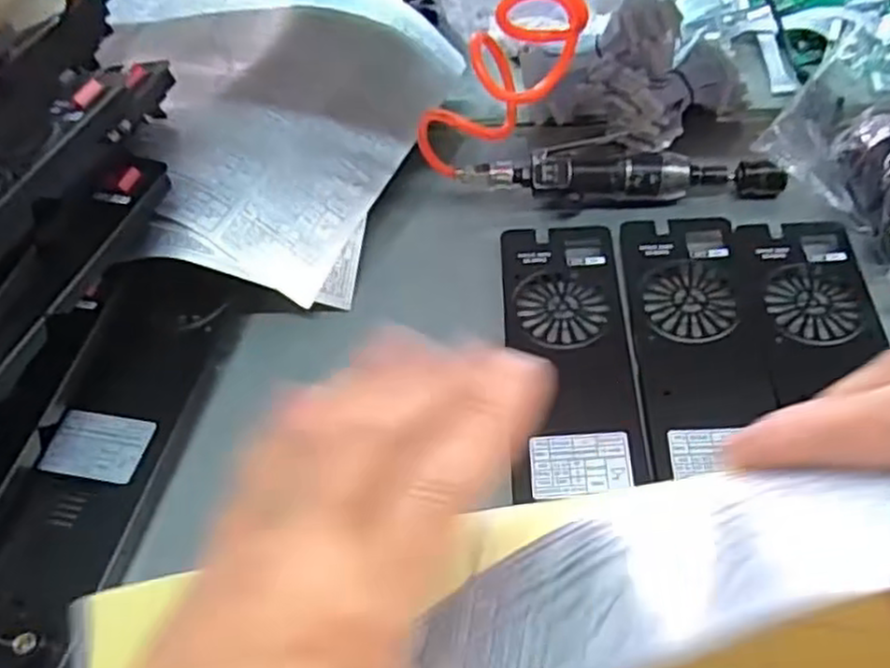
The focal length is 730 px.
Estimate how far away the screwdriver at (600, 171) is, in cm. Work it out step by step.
Edges: (457, 169), (781, 194)
Real span across the view ≈ 29.0 cm
Span in pixels = √((781 − 457)² + (194 − 169)²) = 325 px
Distance = focal length × real span ÷ span in pixels = 730 × 29.0 ÷ 325 = 65.1 cm
